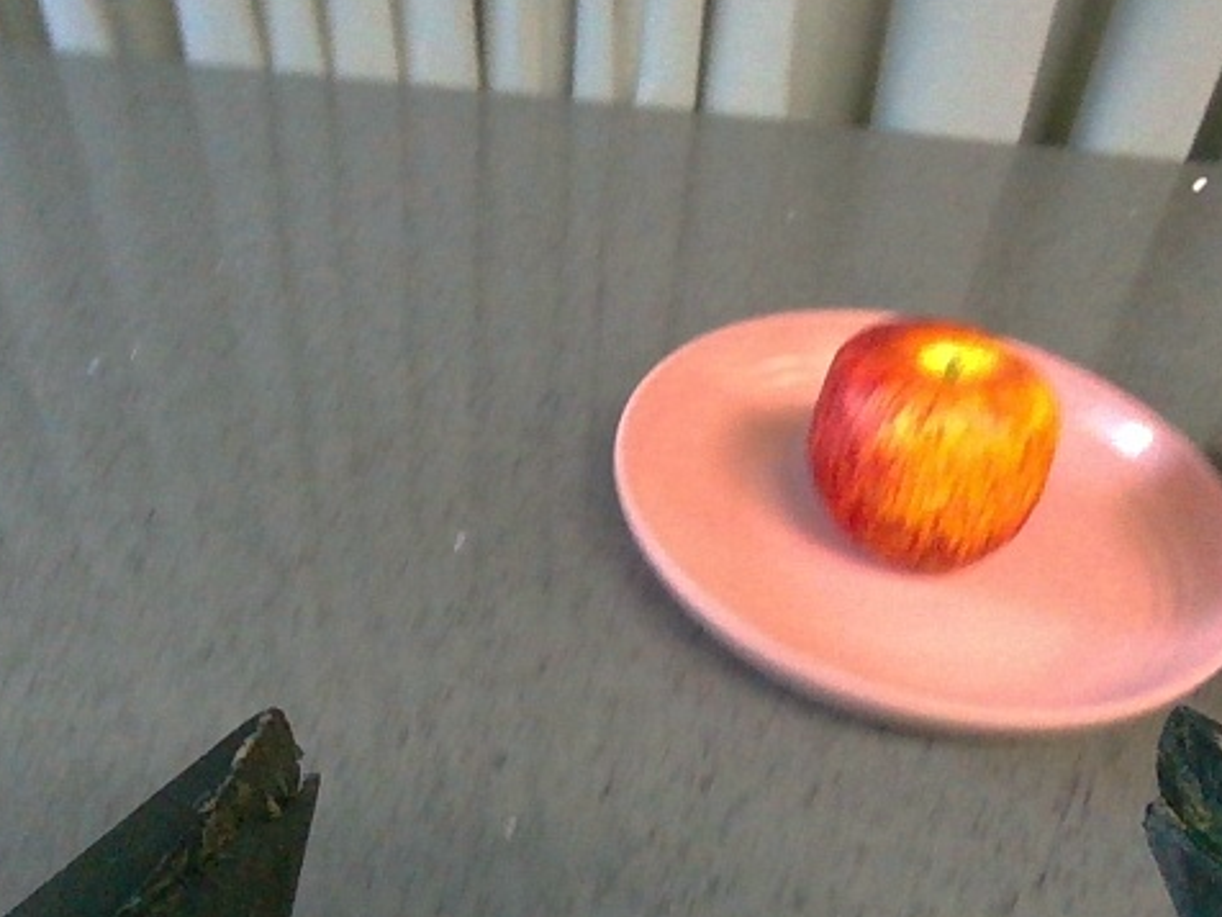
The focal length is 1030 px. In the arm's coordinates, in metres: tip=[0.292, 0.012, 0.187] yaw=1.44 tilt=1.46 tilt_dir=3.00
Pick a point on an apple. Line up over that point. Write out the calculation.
Apple: pixel (935, 440)
Spot straight below the gripper: below the image
Offset right in the image: about 0.082 m
Offset up in the image: about 0.163 m
Image right, in the arm's axes = (cos(yaw), sin(yaw)) = (cos(1.44), sin(1.44)) = (0.130, 0.991)
Image up, in the arm's axes = (-sin(yaw), cos(yaw)) = (-0.991, 0.130)
Move = offset right * image right + offset up * image up = 0.082 * (0.130, 0.991) + 0.163 * (-0.991, 0.130) = (-0.151, 0.102) m
New position = tip + move = (0.292, 0.012) + (-0.151, 0.102) = (0.141, 0.114) m
Distance to move = sqrt((-0.151)^2 + 0.102^2) = 0.182 m
Lined up before moving (within 0.02 m)? 0.182 >= 0.02, so no
